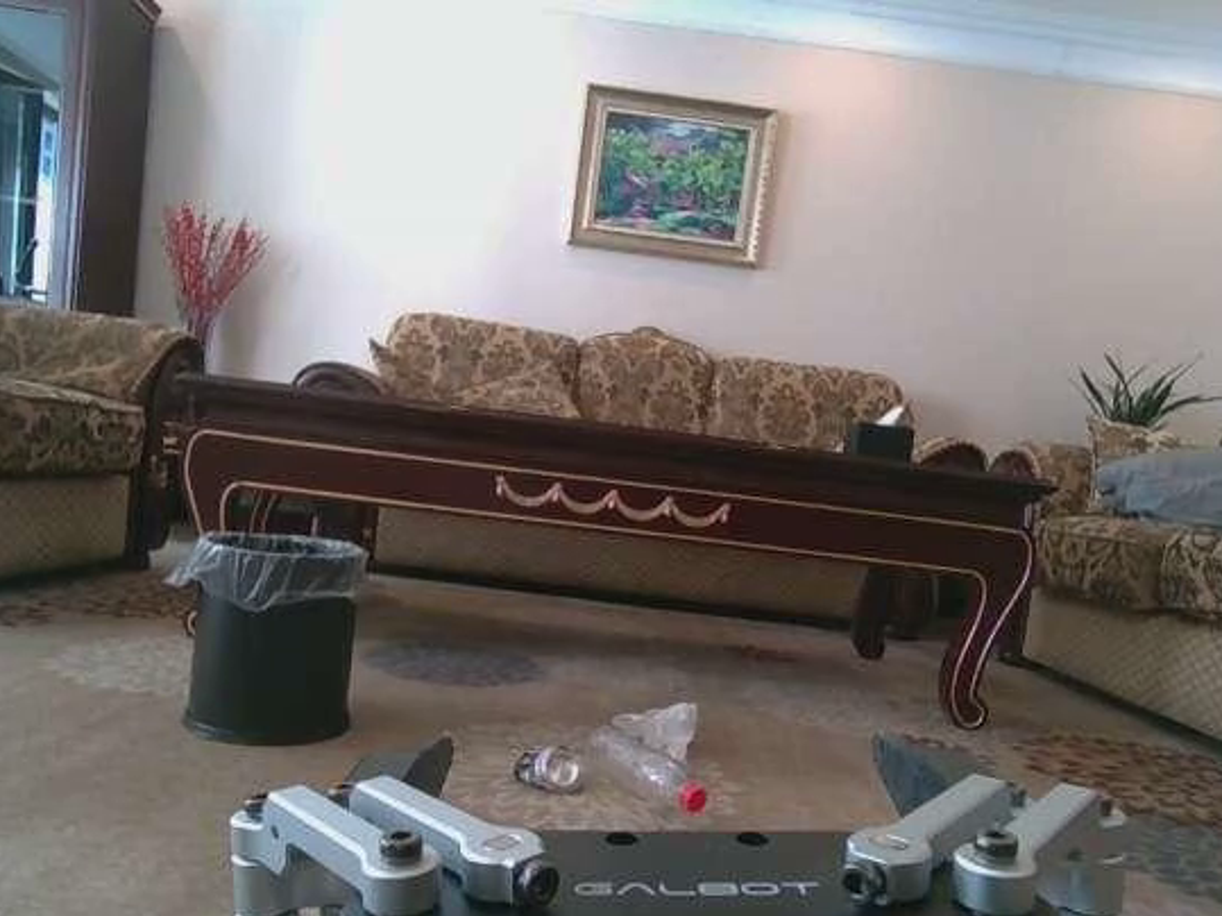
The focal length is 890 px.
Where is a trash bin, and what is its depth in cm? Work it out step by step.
Pixel: (277, 595)
Edge pixels: (194, 635), (353, 645)
Size in pixels = sqrt((353 - 194)^2 + (645 - 635)^2) = 159 px
Real size: about 20.3 cm
Depth = focal length * real size / size in pixels = 890 * 20.3 / 159 = 113.6 cm
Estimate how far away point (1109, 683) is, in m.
2.11
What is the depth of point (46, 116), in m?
3.28
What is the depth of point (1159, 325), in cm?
373.7
